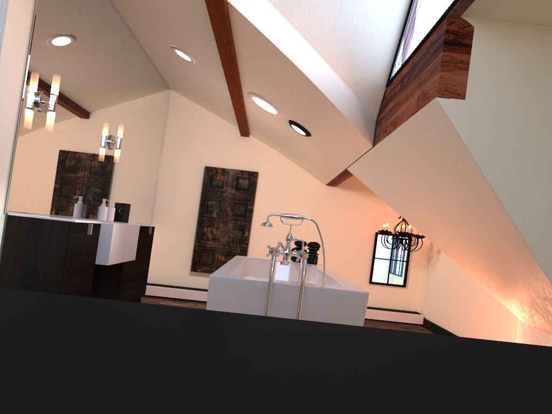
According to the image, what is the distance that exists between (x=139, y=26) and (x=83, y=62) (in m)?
0.83

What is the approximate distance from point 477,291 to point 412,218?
1529 millimetres

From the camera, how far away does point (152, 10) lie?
337cm

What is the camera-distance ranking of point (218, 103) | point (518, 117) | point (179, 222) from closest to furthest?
point (518, 117), point (218, 103), point (179, 222)

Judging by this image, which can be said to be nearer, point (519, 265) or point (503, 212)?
point (503, 212)

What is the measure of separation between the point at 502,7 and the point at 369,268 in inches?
162

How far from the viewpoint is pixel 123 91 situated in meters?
4.17

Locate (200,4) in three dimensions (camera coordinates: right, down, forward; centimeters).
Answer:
(-44, -129, 278)

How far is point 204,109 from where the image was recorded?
5871mm

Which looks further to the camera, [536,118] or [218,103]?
[218,103]

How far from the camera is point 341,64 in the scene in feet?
9.77

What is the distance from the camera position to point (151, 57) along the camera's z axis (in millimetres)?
4757

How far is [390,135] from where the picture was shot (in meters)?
2.83

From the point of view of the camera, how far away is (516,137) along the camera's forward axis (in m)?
2.05

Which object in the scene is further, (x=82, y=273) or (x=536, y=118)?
(x=82, y=273)

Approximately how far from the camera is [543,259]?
2041mm

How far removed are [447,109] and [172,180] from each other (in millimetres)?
4254

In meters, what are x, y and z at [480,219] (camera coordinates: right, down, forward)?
(0.99, -0.03, 2.33)

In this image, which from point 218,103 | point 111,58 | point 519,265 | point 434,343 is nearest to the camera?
point 434,343

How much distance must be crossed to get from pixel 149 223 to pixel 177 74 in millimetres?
1786

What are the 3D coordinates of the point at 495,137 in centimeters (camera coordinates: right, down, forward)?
(94, -38, 205)

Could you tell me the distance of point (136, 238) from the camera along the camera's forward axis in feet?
11.7

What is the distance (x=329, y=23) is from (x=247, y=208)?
125 inches
